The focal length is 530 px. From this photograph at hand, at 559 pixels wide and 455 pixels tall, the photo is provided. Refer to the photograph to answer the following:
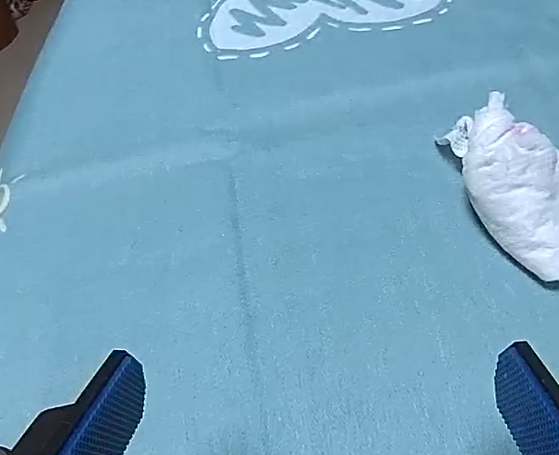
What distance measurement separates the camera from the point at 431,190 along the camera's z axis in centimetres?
21.8

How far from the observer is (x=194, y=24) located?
1.061 feet

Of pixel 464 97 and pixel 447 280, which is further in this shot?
pixel 464 97

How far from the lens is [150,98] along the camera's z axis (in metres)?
0.283

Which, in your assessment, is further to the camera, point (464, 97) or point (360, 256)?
point (464, 97)

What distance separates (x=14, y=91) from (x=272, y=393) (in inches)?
73.78

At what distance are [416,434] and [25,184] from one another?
225 millimetres

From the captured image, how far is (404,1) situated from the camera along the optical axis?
310 millimetres

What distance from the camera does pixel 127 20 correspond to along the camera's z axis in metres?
0.343

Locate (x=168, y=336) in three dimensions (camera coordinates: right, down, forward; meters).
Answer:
(-0.043, 0.042, 0.196)

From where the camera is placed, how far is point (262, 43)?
0.980 feet

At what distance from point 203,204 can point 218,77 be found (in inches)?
3.58

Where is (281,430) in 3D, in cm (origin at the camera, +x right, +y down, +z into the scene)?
(0.0, 6.9, 16.8)

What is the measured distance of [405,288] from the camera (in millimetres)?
193

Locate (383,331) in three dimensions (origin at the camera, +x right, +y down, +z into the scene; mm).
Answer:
(37, 38, 184)

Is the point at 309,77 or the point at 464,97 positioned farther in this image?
the point at 309,77

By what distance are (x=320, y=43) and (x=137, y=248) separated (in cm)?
15.9

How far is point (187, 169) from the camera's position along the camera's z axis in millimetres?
245

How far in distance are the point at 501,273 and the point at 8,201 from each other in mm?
241

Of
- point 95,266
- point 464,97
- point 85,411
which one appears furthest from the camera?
point 464,97

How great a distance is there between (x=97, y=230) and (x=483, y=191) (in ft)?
0.551

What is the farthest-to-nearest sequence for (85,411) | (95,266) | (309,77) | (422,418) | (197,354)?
(309,77), (95,266), (197,354), (422,418), (85,411)

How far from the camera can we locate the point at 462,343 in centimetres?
17.7
